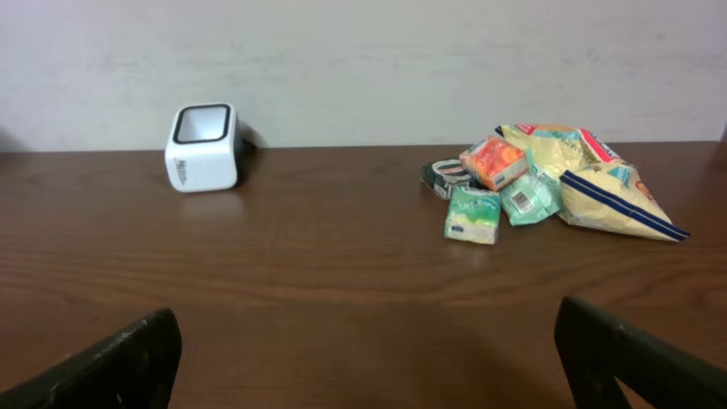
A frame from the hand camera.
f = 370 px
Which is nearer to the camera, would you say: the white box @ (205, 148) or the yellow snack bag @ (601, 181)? the yellow snack bag
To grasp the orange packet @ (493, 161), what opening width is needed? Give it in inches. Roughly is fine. 2 in
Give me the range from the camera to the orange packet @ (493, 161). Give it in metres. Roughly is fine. 0.43 m
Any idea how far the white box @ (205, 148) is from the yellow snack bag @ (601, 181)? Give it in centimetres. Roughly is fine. 46 cm
